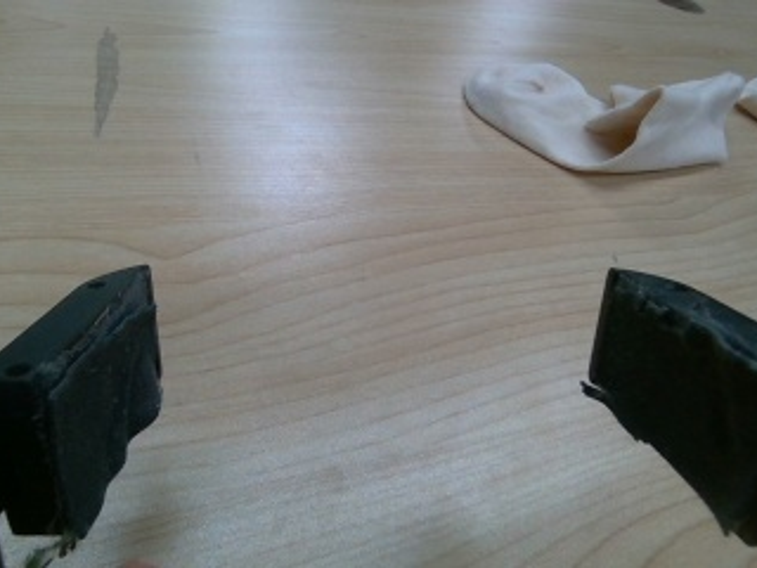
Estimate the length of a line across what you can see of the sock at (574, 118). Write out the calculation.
Physical size ≈ 12.3 cm
Edge pixels: (480, 113), (723, 126)
Size in pixels = √((723 − 480)² + (126 − 113)²) = 243 px
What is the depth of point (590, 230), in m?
0.199
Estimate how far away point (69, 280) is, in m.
0.143
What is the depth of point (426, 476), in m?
0.122
